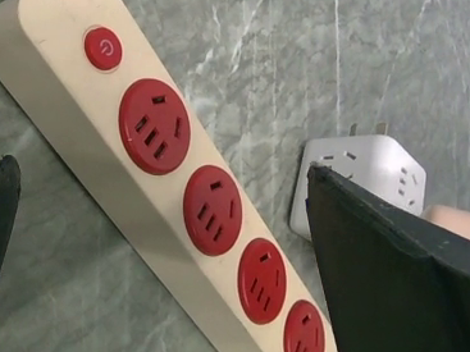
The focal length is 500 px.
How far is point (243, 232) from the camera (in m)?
0.221
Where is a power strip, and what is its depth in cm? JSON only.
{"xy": [64, 46], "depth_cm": 16.5}
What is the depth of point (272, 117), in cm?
29.4
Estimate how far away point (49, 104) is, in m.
0.173
